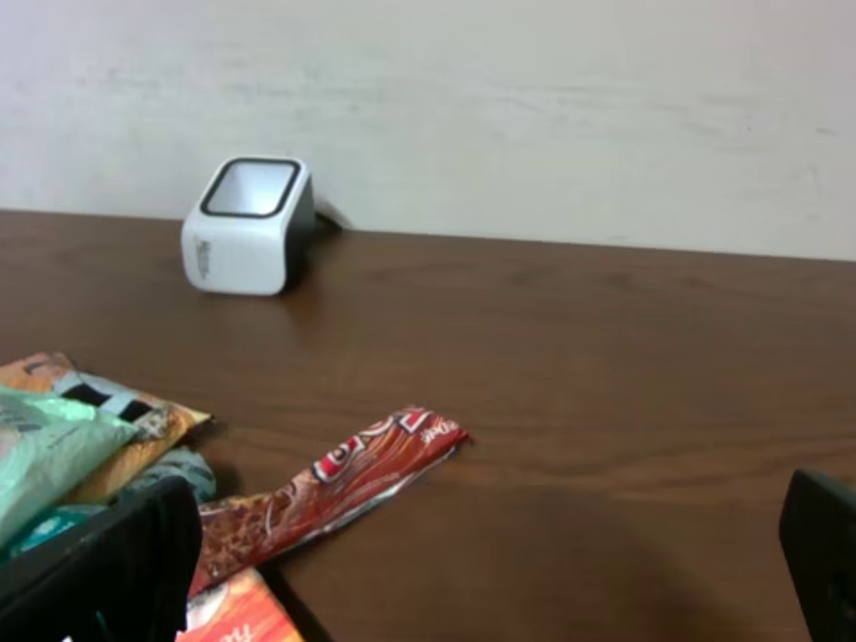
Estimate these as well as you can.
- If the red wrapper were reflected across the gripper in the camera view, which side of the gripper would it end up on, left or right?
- right
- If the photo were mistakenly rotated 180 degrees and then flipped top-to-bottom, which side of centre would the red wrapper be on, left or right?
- right
